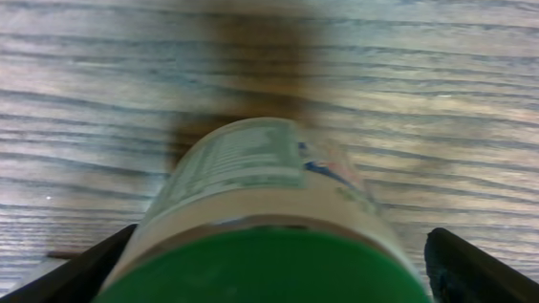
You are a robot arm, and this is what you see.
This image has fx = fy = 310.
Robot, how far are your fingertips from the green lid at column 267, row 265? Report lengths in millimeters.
approx. 46 mm

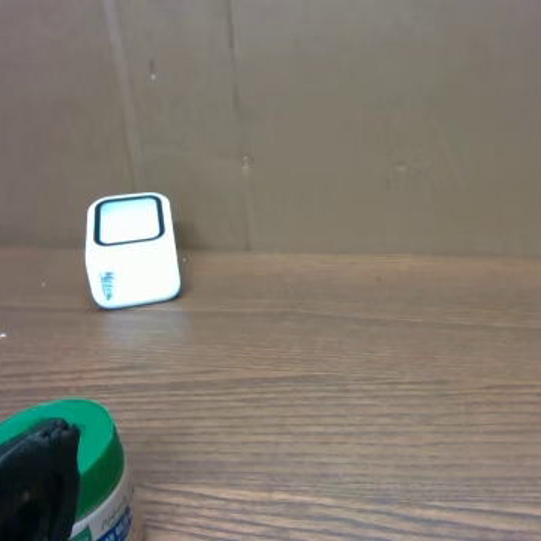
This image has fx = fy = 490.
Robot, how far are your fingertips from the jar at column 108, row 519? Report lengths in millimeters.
approx. 194 mm

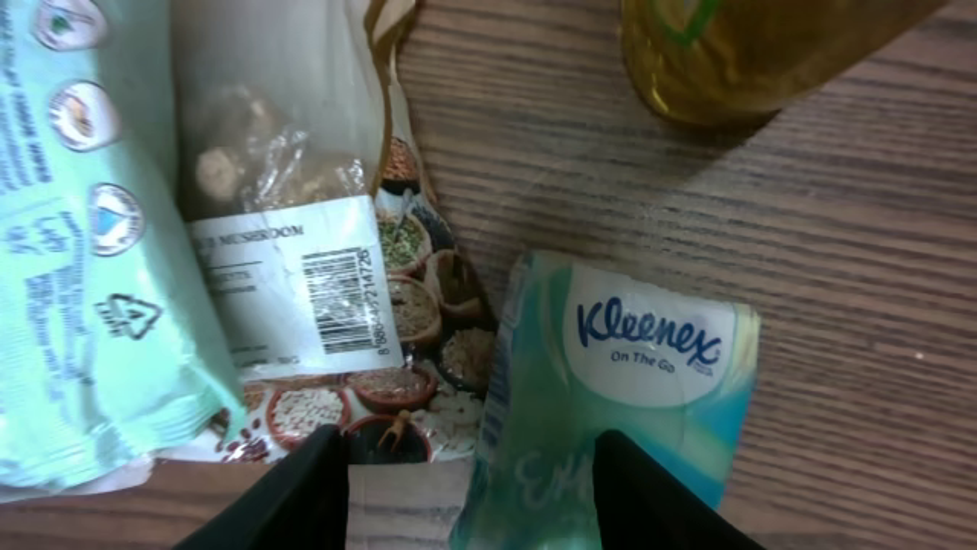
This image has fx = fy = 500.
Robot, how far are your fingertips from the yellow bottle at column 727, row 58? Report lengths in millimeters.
approx. 86 mm

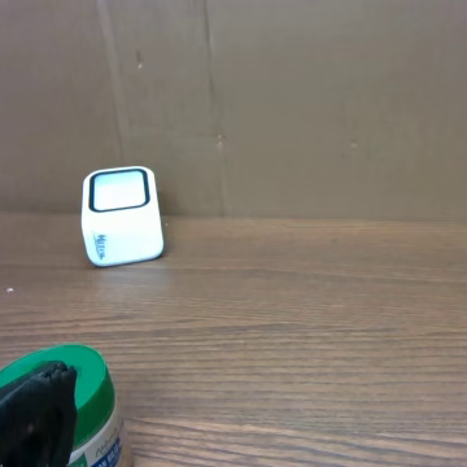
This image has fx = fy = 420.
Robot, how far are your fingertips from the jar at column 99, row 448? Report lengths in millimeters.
approx. 193 mm

